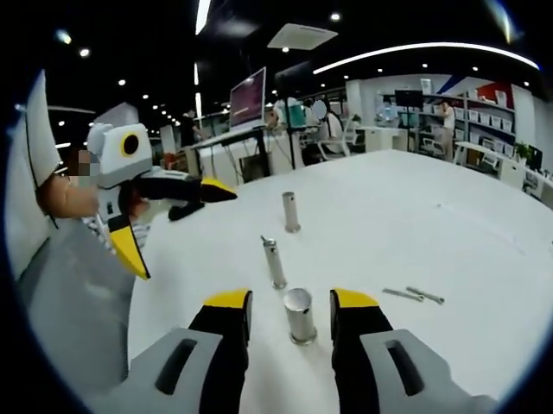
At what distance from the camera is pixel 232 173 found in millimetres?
1954

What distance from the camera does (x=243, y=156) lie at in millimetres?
1936

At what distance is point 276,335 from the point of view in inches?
5.63

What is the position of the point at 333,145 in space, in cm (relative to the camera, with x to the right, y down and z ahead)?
(60.9, -84.3, 222.4)

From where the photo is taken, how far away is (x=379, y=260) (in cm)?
21.0

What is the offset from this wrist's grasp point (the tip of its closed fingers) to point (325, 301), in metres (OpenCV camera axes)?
(0.037, 0.035, 0.048)

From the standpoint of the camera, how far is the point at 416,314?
0.419 ft

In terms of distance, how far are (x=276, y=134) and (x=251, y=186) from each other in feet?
5.821

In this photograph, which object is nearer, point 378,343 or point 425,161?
point 378,343

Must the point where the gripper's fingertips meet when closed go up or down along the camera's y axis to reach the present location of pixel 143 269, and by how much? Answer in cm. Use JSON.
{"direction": "up", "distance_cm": 2.3}

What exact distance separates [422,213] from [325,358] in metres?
0.313

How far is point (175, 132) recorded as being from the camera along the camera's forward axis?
4466 millimetres

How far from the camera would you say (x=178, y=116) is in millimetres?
4281

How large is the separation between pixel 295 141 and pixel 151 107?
15.891 feet

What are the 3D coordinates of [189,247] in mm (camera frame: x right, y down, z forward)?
(-176, 68, 294)

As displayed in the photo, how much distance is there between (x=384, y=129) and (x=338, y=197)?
3.267 metres

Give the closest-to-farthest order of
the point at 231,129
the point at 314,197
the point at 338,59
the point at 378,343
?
the point at 378,343 → the point at 314,197 → the point at 231,129 → the point at 338,59

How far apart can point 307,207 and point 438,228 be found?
0.265 metres

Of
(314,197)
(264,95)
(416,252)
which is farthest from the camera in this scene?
(264,95)

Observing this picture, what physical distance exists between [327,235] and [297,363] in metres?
0.197

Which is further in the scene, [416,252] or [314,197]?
[314,197]

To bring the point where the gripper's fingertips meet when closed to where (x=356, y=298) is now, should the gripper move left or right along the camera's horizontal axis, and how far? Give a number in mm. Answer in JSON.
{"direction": "right", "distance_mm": 33}

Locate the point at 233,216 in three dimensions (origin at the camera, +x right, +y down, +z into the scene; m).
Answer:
(-0.113, 0.013, 0.382)

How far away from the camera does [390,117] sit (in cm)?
364.9

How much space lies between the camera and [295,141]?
6.976 feet

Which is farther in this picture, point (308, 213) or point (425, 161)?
point (425, 161)

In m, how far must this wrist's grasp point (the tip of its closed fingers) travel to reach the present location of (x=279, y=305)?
0.066
